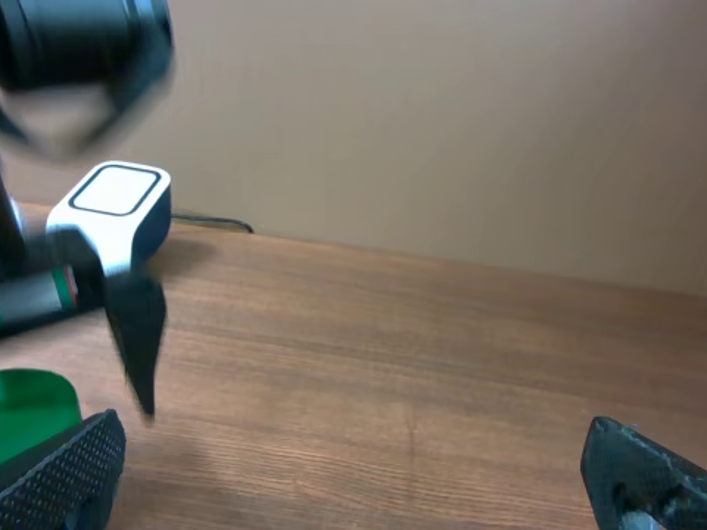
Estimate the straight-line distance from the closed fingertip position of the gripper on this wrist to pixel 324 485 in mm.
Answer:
230

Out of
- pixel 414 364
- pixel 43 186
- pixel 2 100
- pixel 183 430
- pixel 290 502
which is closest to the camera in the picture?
pixel 2 100

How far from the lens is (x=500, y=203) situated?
607 mm

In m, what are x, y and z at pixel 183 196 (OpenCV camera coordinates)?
(-0.220, -0.089, 0.618)

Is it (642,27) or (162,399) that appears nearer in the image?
(162,399)

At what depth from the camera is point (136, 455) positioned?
0.299 metres

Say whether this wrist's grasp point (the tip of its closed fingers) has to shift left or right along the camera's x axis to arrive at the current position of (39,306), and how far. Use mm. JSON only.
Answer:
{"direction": "left", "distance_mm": 116}

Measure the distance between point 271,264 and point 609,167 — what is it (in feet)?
1.396

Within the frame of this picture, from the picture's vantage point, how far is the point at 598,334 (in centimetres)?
51.7

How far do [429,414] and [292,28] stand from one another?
0.426m

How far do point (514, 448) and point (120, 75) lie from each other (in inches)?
13.31

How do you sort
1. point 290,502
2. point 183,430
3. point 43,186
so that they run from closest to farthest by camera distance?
point 290,502
point 183,430
point 43,186

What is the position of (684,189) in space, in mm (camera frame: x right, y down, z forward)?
(412, -95, 589)

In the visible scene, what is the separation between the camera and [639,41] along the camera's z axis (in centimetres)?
51.8

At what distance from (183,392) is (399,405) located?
0.540ft

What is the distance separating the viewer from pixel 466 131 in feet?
1.863

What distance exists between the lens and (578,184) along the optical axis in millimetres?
591

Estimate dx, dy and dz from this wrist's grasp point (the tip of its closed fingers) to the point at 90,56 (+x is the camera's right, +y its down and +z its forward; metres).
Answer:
(-0.091, -0.107, 0.069)

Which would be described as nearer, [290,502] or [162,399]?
[290,502]

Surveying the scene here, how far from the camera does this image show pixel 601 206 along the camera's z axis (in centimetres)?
60.3

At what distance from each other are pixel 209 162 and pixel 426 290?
311 millimetres

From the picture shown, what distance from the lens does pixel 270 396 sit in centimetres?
36.3

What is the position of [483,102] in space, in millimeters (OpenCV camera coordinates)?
(152, -189, 552)

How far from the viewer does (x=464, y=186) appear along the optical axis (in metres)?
0.597

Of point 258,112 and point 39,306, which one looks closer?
point 39,306

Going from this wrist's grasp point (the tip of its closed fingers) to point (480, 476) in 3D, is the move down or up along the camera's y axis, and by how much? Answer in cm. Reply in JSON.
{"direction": "down", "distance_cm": 10.8}
